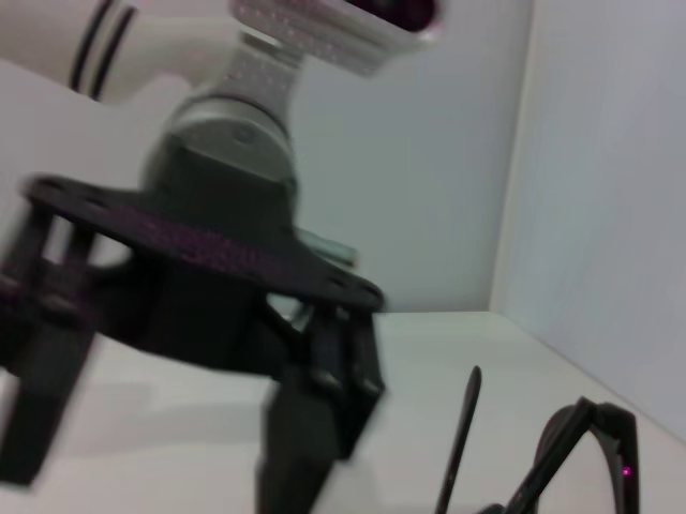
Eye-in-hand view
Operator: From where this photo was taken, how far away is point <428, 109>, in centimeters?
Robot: 76.5 centimeters
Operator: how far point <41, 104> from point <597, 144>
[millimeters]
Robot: 558 millimeters
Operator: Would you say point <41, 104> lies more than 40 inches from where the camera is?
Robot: No
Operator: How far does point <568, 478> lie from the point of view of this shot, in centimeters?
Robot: 45.7 centimeters
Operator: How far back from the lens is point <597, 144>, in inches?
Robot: 25.5 inches
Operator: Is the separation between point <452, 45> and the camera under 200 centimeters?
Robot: Yes
